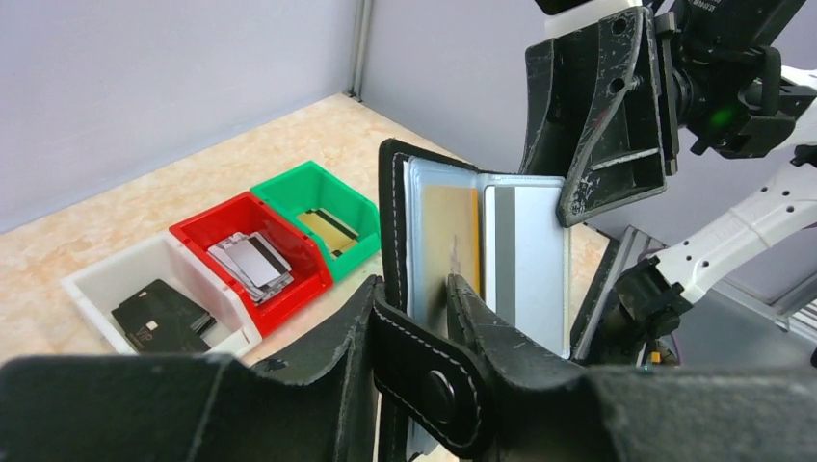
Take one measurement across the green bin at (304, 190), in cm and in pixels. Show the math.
Physical size ≈ 18.4 cm
Edges: (287, 171), (368, 257)
Apparent size = √((368 - 287)² + (257 - 171)²) = 118 px
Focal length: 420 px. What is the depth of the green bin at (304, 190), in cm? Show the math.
Distance from the camera = focal length · physical size / apparent size = 420 · 18.4 / 118 = 65.5 cm
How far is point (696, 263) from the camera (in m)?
0.513
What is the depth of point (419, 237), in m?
0.128
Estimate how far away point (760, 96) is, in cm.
29.5
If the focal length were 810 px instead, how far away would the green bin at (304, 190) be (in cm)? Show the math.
Distance from the camera = focal length · physical size / apparent size = 810 · 18.4 / 118 = 126.3 cm
